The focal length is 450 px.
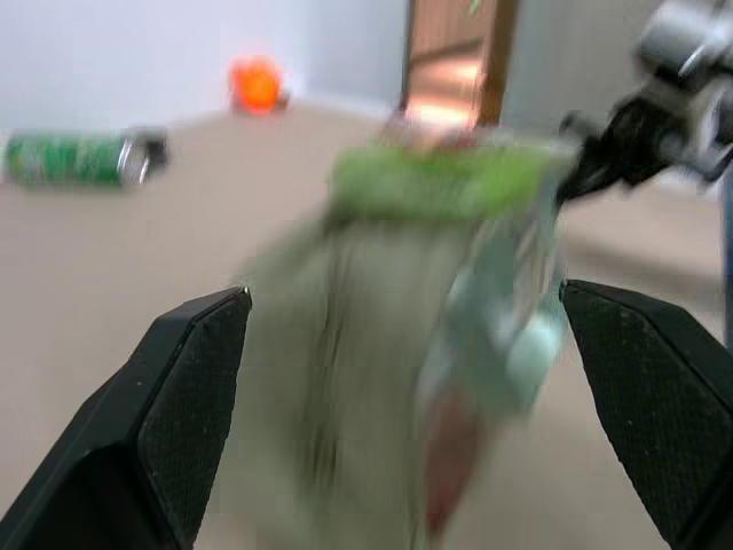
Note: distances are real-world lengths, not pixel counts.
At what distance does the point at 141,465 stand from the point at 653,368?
0.076 meters

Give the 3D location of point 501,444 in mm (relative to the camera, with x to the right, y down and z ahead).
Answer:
(75, 97, 258)

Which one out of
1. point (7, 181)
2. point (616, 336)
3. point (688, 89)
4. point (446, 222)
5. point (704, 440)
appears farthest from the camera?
point (7, 181)

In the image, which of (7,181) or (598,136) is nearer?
(598,136)

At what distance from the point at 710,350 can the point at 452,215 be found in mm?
90

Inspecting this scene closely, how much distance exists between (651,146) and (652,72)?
0.151 feet

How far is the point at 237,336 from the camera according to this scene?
0.094m

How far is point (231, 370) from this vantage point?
0.089 metres

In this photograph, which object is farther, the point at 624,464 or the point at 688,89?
the point at 688,89

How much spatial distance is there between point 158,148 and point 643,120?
53.6 cm

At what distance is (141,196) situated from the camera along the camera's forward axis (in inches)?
20.58

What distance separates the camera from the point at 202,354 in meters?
0.075

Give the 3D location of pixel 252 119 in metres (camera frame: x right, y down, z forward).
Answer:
(-0.203, -0.273, 0.787)

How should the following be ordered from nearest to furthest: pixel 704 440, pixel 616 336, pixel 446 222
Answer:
pixel 704 440
pixel 616 336
pixel 446 222

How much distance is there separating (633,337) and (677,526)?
0.093 ft

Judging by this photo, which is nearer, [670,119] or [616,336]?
[616,336]

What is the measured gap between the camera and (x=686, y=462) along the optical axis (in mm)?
64

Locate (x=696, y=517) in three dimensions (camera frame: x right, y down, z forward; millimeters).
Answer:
(46, 34, 62)

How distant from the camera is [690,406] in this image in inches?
2.46

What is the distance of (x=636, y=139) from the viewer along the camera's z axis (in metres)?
0.304

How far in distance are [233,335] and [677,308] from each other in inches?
3.19

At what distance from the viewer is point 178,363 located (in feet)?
0.222

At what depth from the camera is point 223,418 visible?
0.083 meters
